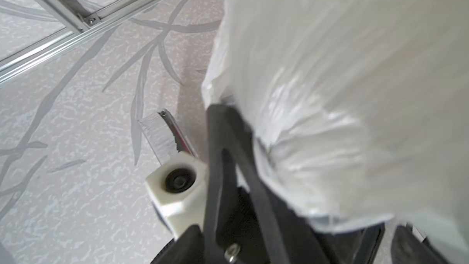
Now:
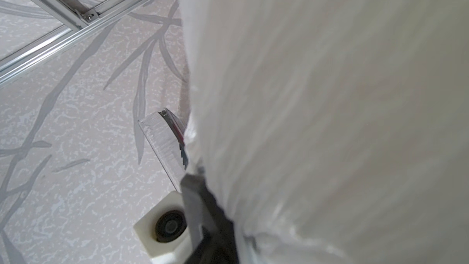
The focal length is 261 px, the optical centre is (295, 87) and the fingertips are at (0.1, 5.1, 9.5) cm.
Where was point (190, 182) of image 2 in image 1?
[216, 108]
